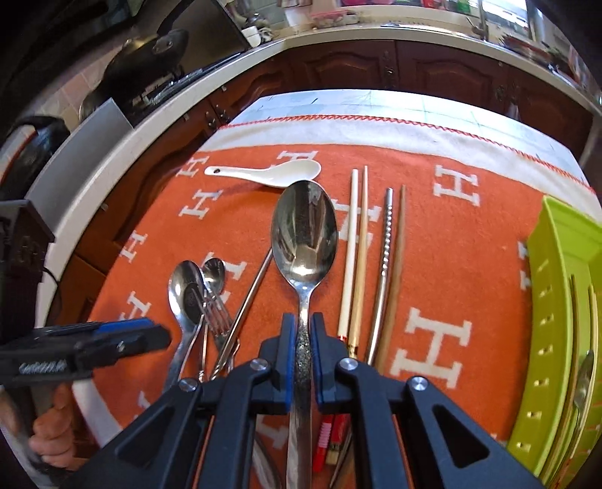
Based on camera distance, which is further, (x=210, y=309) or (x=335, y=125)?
(x=335, y=125)

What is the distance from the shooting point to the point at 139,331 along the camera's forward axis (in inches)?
4.56

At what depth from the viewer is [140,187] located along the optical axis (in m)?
0.328

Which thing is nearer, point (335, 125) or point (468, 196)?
point (468, 196)

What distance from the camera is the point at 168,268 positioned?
8.23 inches

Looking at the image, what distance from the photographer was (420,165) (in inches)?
7.57

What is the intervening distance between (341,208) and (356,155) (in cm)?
7.6

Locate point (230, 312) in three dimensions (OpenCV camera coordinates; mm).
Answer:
(-54, 41, 166)

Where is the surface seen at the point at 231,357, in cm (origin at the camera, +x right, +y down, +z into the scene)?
(-4.9, 6.9, 14.6)

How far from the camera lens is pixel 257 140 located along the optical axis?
0.289 meters

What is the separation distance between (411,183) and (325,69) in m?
0.678

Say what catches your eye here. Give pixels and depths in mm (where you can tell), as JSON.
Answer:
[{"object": "white ceramic spoon", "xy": [269, 174], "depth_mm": 225}, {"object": "large steel spoon", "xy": [304, 233], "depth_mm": 142}, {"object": "steel chopstick", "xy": [384, 263], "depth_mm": 151}, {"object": "lime-green slotted utensil tray", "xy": [553, 309]}]

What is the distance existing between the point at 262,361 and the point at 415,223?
15.0 cm

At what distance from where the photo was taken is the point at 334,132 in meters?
0.254

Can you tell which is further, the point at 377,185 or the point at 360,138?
the point at 360,138

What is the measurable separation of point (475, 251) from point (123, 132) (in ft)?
1.766

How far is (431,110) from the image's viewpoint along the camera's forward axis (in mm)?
250

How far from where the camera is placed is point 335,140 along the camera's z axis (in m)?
0.243
